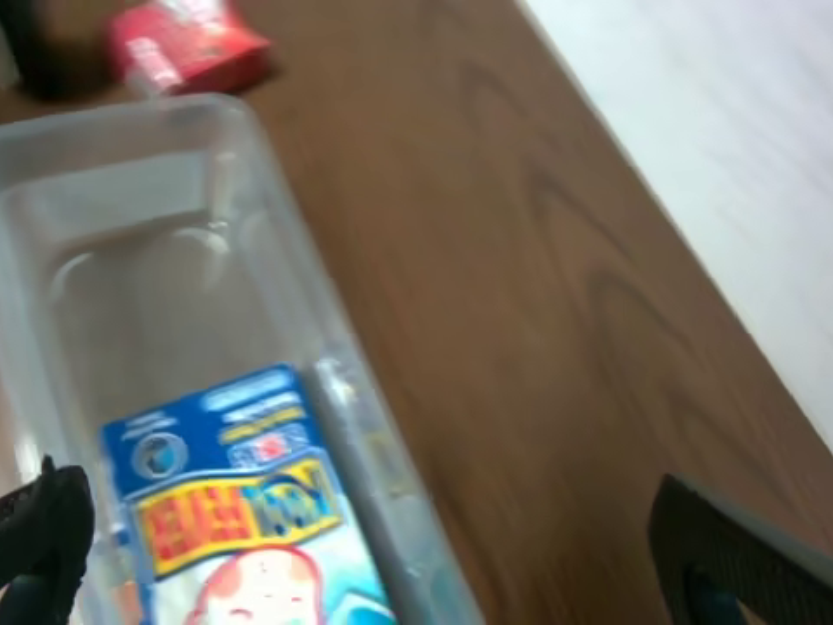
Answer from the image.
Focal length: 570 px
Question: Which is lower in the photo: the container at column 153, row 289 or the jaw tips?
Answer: The jaw tips.

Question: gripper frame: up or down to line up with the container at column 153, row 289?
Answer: Down.

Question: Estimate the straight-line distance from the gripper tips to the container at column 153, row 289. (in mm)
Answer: 278 mm.

